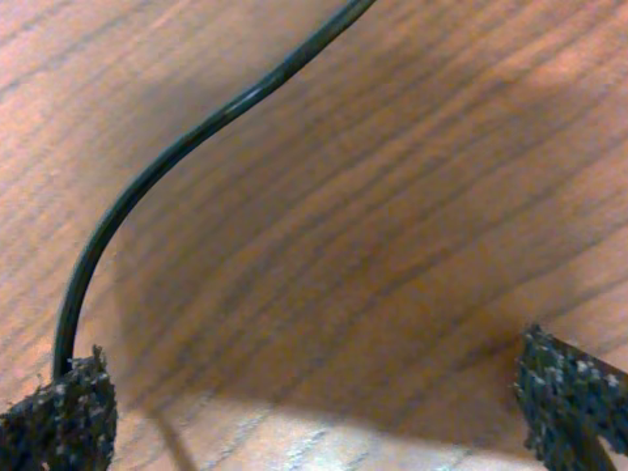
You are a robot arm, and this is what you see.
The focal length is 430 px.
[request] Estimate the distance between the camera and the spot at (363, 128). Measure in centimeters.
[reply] Estimated at 10.6cm.
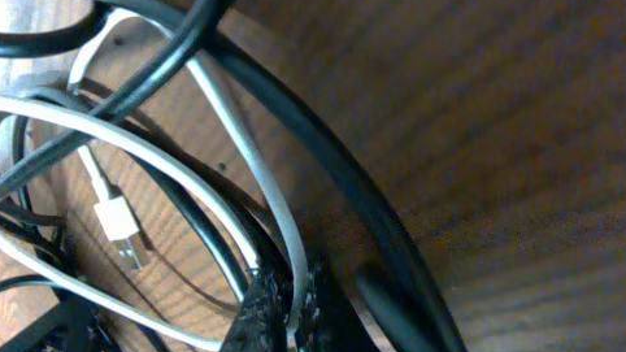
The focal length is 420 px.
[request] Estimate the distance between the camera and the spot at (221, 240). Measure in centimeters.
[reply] Estimated at 11.4cm.
